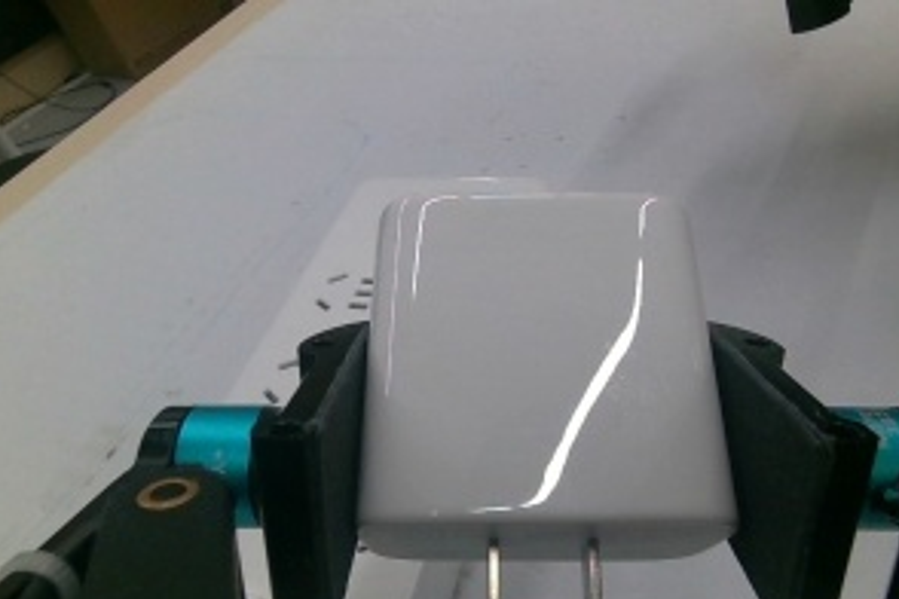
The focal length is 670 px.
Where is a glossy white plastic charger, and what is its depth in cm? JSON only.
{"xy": [542, 450], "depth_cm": 8.7}
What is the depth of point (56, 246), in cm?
36.6
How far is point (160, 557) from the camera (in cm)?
6.0
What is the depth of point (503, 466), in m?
0.086
